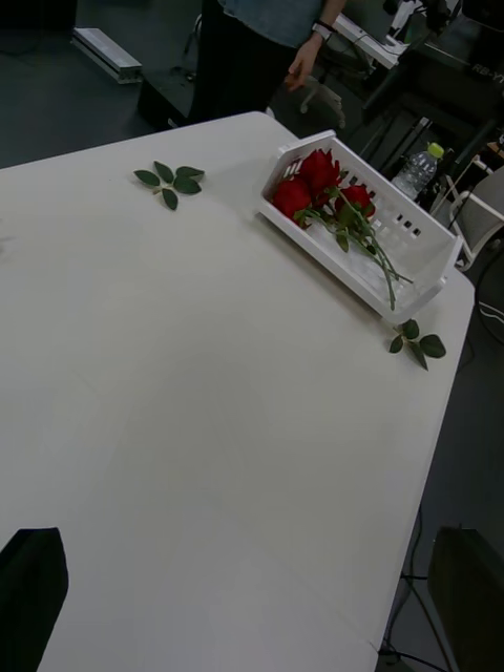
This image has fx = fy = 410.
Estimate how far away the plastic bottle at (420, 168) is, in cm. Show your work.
True size ≈ 6.9 cm
Edge pixels: (408, 158), (432, 178)
Size in pixels = √((432 − 408)² + (178 − 158)²) = 31 px
Depth = focal length × true size / size in pixels = 410 × 6.9 / 31 = 91.3 cm
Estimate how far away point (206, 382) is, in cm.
50.7
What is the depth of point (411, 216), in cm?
86.0
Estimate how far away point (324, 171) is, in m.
0.743
